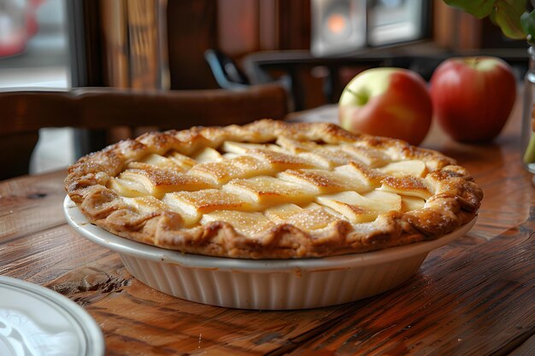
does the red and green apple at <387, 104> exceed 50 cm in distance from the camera yes
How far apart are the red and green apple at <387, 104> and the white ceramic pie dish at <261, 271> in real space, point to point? 39.2 cm
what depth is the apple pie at 65.0 cm
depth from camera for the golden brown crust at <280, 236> 57.3 cm
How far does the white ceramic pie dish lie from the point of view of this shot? 57.0 cm
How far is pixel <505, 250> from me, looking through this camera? 70.3 cm
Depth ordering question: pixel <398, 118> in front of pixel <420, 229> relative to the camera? no
